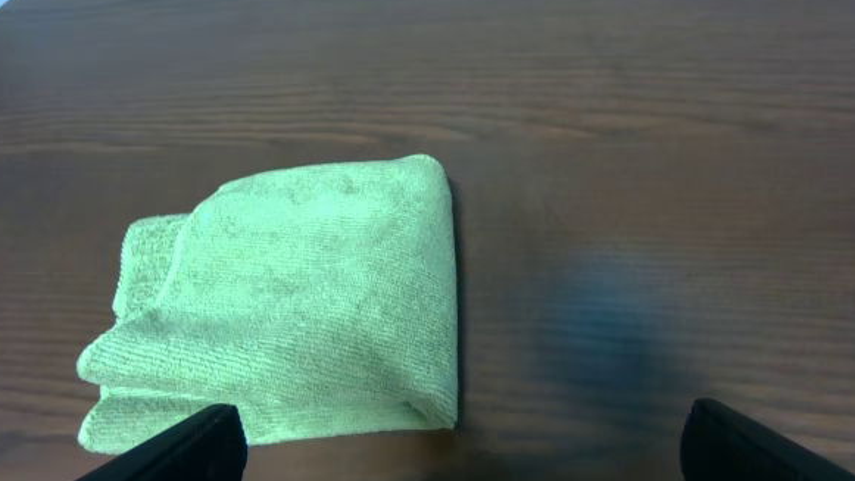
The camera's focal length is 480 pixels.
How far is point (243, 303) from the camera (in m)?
0.20
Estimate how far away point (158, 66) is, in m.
0.39
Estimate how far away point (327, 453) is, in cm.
19.4
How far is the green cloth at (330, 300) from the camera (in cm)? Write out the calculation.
Real size ~ 14.6 cm
Opposite edges: (116, 320), (455, 289)
Size in pixels = sqrt((455 - 116)**2 + (320 - 289)**2) = 340 px
Distance = focal length * real size / size in pixels = 480 * 14.6 / 340 = 20.6 cm
